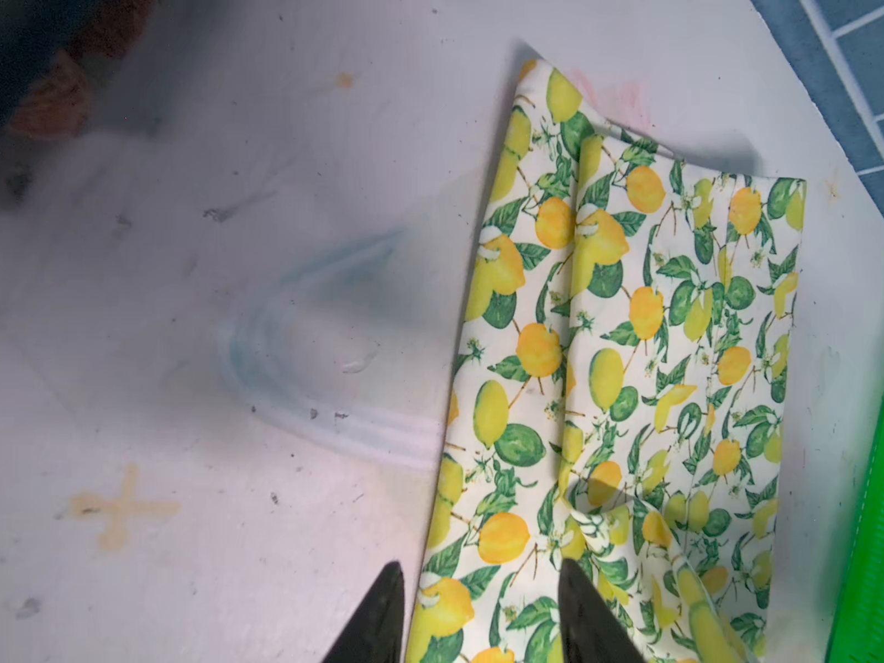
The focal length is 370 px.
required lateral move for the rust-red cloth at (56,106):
left
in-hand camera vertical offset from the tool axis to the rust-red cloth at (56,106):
9.9 centimetres up
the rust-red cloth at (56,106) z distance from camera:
9.5 centimetres
